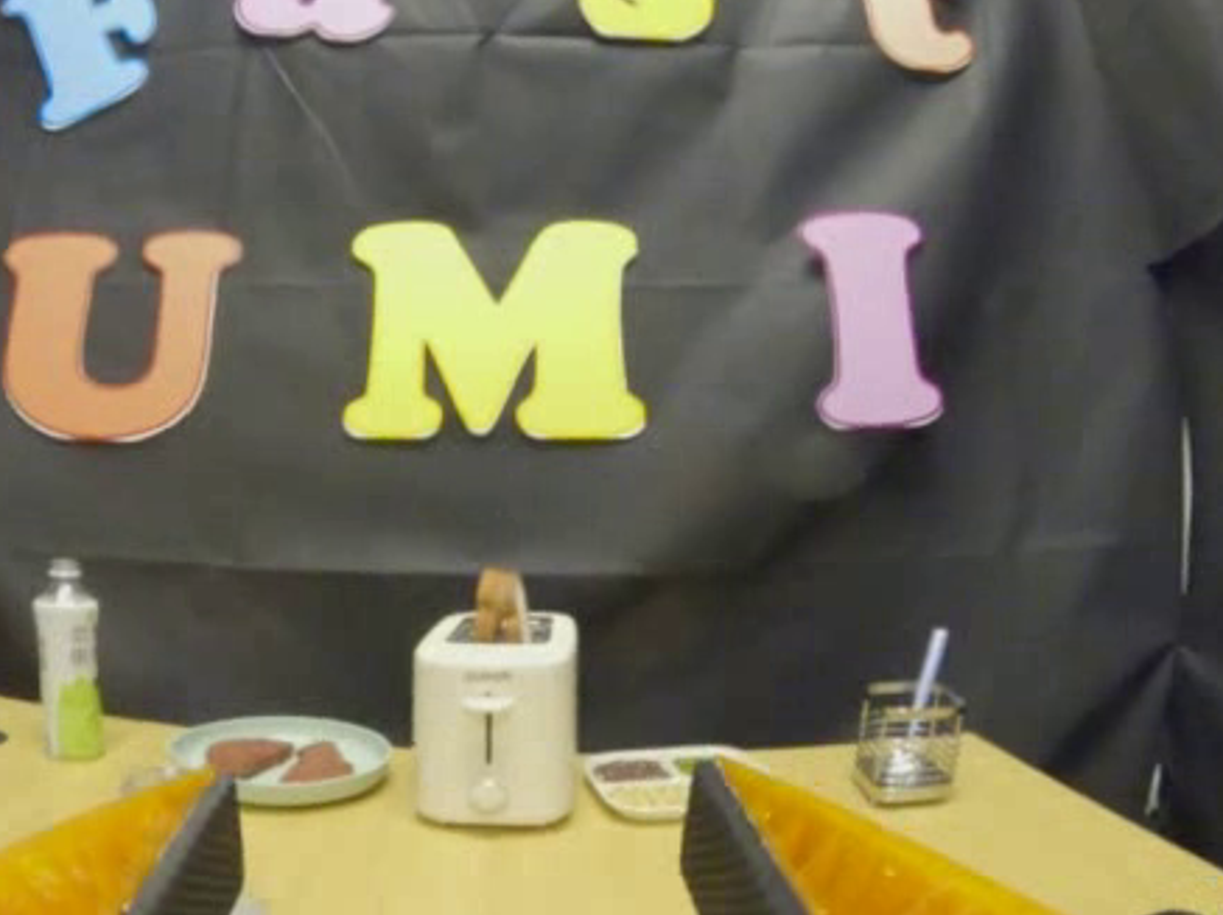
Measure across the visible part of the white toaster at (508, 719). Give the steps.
Physical size: about 11.9 cm
Edge pixels: (415, 719), (575, 719)
Apparent size = 575 - 415 = 160 px
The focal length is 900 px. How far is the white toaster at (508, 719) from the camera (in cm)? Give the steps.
Depth = focal length * physical size / apparent size = 900 * 11.9 / 160 = 66.9 cm
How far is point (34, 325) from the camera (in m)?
1.012
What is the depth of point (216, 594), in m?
0.968
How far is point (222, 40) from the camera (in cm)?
104.9
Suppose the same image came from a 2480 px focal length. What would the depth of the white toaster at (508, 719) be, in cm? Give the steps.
Depth = focal length * physical size / apparent size = 2480 * 11.9 / 160 = 184.4 cm
